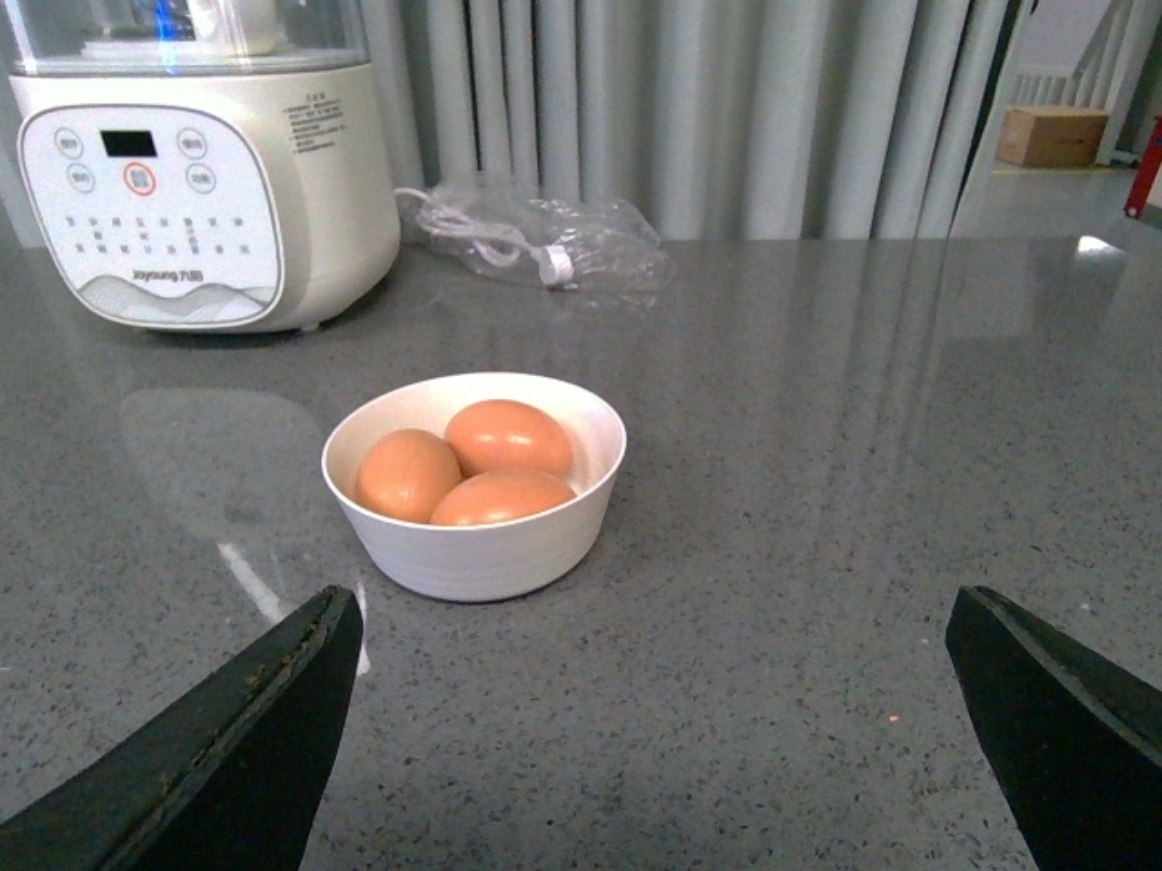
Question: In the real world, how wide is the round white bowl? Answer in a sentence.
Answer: That'd be about 0.103 m.

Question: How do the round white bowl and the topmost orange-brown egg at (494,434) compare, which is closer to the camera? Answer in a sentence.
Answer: That would be the round white bowl.

